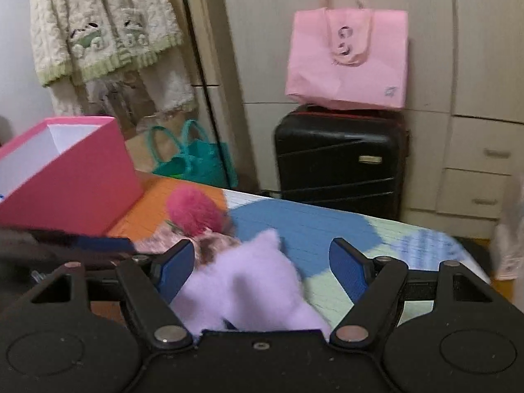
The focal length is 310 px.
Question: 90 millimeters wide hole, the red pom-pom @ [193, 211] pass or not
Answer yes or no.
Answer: Yes

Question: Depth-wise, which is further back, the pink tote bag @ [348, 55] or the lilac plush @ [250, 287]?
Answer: The pink tote bag

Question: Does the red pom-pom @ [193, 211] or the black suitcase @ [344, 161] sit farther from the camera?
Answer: The black suitcase

